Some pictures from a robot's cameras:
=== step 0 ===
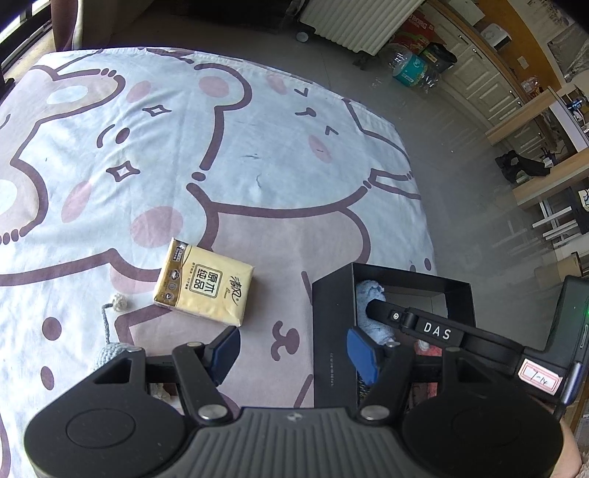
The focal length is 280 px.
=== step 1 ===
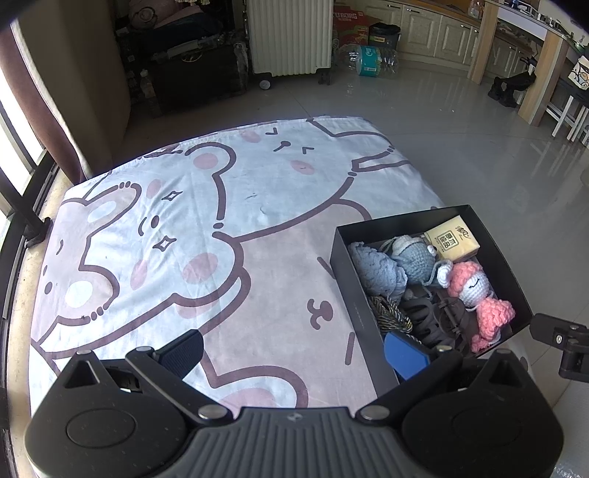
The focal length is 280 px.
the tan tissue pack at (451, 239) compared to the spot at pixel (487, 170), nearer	the tan tissue pack at (451, 239)
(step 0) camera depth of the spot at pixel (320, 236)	30.3 cm
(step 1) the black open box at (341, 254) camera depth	28.4 cm
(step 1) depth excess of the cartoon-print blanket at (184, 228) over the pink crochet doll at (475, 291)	11.1 cm
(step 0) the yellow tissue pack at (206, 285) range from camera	21.0 cm
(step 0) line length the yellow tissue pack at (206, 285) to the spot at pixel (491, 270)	105.3 cm
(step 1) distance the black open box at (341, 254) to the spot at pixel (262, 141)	31.8 cm
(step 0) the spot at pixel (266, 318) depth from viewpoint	24.9 cm
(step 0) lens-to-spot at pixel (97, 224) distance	20.5 cm
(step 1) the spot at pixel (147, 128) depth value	88.1 cm
